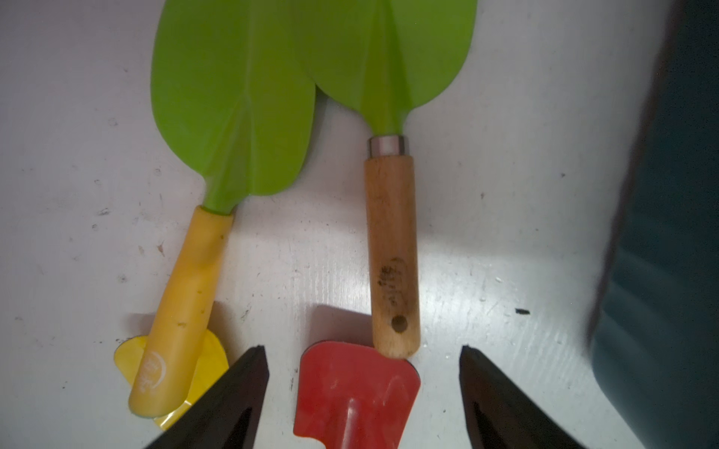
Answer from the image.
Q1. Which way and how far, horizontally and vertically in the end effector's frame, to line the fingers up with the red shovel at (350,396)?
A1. 0.6cm to the left, then 6.2cm down

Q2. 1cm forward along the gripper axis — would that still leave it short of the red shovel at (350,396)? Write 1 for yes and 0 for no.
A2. 1

